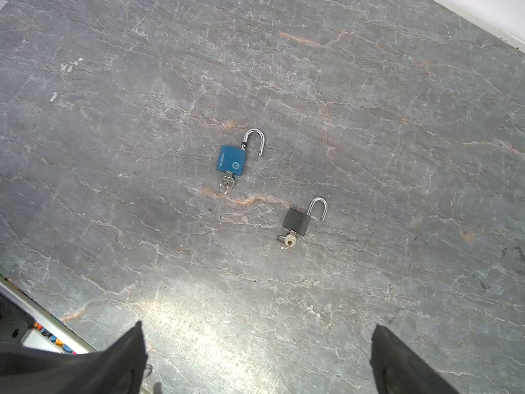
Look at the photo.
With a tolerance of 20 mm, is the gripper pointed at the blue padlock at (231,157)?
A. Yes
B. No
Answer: B.
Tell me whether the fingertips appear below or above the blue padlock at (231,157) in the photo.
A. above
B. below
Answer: B.
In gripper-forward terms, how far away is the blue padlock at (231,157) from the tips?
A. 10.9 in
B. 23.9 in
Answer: A.
